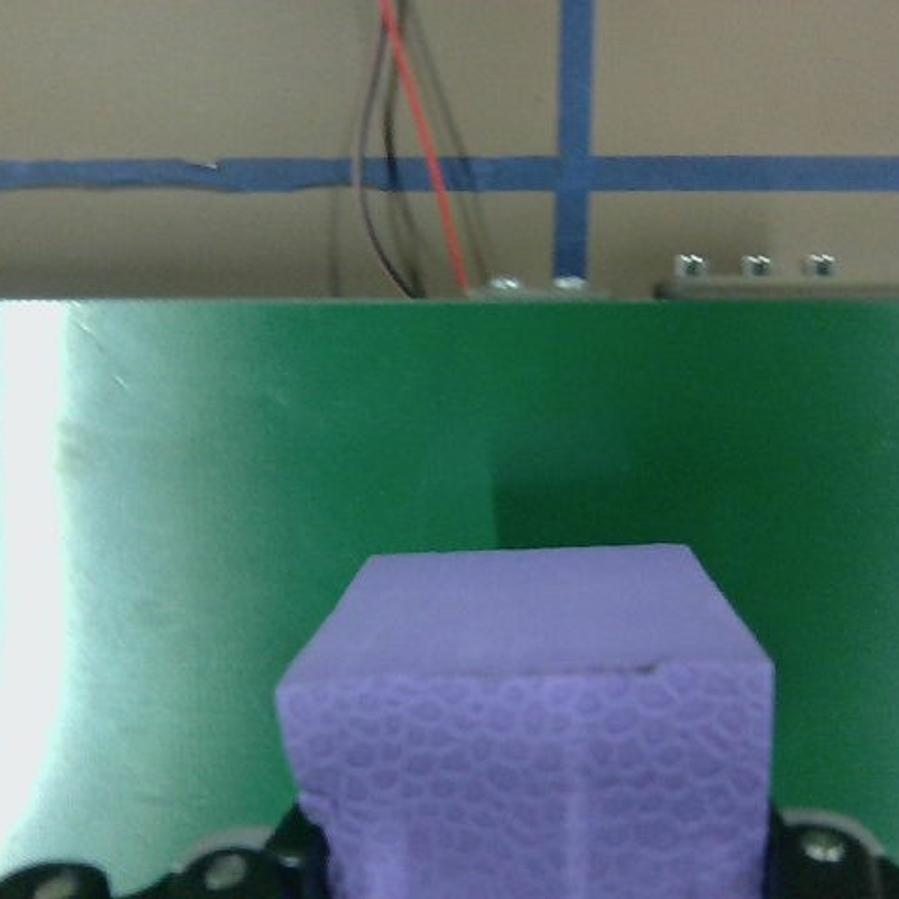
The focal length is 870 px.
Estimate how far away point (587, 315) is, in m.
0.189
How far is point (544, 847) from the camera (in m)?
0.122
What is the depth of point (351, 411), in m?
0.197
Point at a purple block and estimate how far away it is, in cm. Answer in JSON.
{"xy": [536, 722], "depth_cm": 11.8}
